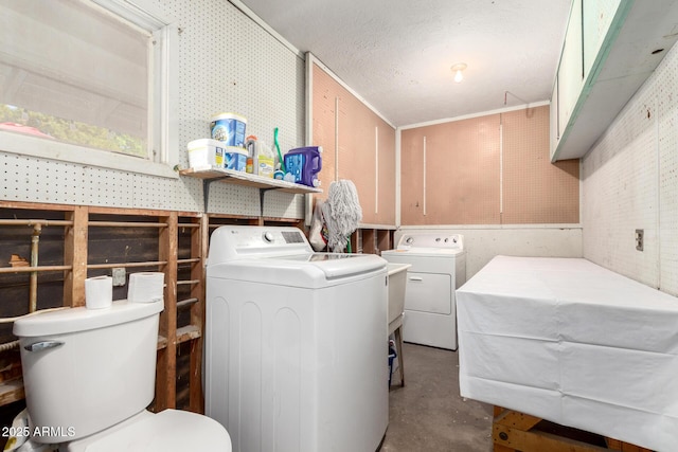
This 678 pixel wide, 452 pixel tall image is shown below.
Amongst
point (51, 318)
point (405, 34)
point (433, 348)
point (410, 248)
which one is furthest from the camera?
point (410, 248)

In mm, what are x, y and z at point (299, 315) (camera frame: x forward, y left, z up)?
(1197, 156, -353)

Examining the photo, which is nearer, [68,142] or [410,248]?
[68,142]

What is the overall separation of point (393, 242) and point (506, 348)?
2.97 metres

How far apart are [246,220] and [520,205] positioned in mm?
2985

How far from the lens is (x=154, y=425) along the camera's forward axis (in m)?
1.11

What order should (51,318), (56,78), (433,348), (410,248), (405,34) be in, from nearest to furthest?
(51,318), (56,78), (405,34), (433,348), (410,248)

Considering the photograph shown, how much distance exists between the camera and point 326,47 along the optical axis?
2.30 meters

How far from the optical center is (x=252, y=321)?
1.33m

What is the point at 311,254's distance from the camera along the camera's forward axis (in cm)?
187

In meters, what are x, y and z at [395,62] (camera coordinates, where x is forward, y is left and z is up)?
(2.49, -0.46, 1.33)

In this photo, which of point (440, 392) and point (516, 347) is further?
point (440, 392)

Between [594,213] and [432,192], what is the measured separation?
1635 mm

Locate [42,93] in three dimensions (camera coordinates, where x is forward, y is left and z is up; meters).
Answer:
(1.17, 1.14, 0.51)

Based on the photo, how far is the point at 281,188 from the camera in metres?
1.99

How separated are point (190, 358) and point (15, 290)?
0.79 m

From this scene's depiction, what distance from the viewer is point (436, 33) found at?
2102 millimetres

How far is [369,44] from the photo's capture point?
7.40 ft

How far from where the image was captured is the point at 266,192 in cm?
204

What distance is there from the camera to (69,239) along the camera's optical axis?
47.0 inches

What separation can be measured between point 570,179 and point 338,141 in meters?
2.46

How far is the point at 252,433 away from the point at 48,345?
2.71ft

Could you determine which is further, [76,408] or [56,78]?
[56,78]
